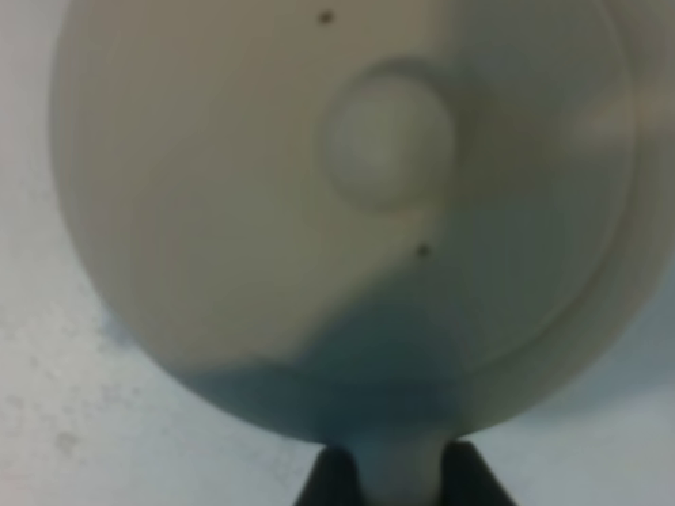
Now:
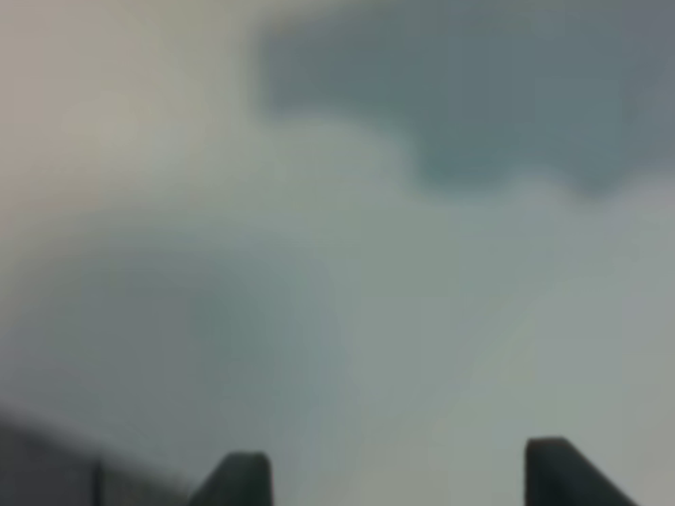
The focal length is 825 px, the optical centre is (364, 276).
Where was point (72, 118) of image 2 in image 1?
out of view
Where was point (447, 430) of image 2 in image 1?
out of view
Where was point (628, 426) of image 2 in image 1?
out of view
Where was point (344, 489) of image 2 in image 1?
out of view
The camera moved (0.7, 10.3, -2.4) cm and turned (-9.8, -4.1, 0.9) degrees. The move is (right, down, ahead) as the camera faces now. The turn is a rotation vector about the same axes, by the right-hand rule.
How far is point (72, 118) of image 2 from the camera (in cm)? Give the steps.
Same point in image 1: out of view, so can't triangulate
Depth: about 22.5 cm
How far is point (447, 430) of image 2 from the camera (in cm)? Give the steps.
Same point in image 1: out of view, so can't triangulate
Depth: about 25.8 cm
